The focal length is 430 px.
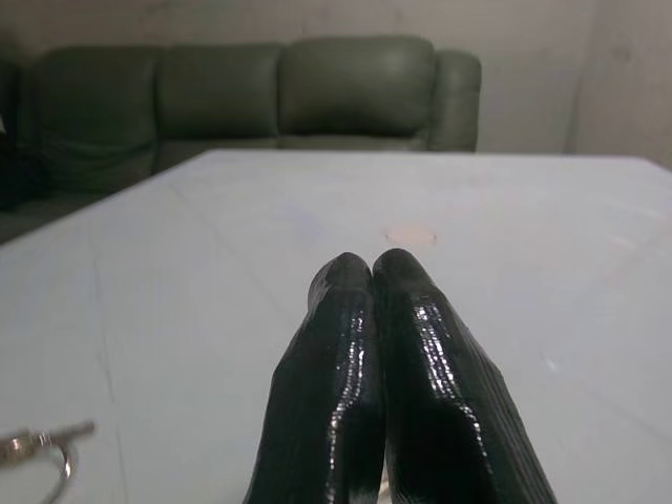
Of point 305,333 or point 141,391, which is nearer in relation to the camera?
point 305,333

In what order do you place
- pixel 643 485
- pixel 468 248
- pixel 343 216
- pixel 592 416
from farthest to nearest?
1. pixel 343 216
2. pixel 468 248
3. pixel 592 416
4. pixel 643 485

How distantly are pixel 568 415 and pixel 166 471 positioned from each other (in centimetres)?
18.2

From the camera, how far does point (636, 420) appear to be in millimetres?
197

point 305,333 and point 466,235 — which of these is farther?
point 466,235

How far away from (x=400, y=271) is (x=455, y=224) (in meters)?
0.37

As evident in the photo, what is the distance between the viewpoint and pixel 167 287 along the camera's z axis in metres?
0.32

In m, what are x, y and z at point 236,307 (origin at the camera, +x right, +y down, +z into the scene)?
(-0.068, 0.043, 0.292)

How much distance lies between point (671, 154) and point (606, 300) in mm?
926

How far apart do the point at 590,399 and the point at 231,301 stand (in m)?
0.22

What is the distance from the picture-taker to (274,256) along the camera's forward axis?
1.209ft

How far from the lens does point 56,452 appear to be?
0.597 feet

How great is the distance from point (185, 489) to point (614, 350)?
23.8 cm

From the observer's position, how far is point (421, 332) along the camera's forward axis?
0.214 feet

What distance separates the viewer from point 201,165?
804mm

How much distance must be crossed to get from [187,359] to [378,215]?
0.910 feet

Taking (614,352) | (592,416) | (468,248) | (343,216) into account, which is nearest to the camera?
(592,416)

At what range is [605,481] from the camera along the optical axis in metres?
0.17

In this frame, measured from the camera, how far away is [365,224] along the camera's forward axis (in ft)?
1.45

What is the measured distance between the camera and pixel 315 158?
0.86 meters

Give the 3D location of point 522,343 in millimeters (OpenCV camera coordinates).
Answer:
(111, 59, 252)

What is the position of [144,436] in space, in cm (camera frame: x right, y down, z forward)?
(-8.6, 8.6, 19.0)

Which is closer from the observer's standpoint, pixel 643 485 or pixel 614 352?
pixel 643 485
